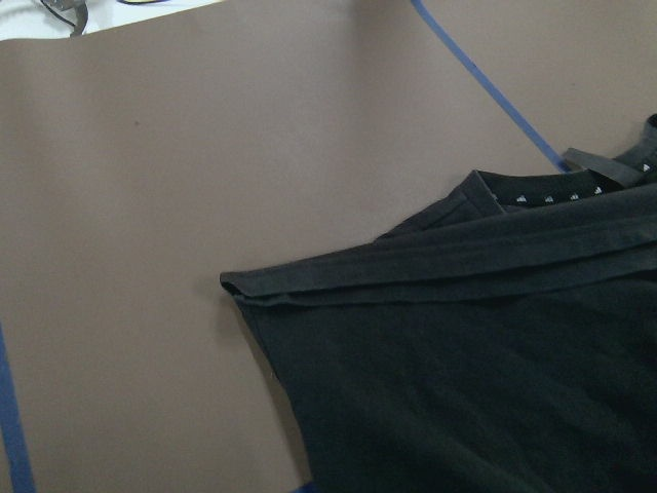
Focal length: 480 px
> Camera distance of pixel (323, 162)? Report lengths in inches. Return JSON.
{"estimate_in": 13.9}
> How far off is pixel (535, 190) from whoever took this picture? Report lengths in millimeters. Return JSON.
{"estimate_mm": 352}
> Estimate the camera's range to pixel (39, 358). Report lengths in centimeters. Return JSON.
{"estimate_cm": 27.0}
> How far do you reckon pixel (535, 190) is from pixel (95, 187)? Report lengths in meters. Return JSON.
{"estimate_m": 0.313}
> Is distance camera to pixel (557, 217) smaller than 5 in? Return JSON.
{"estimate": false}
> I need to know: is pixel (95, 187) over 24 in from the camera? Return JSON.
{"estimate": false}
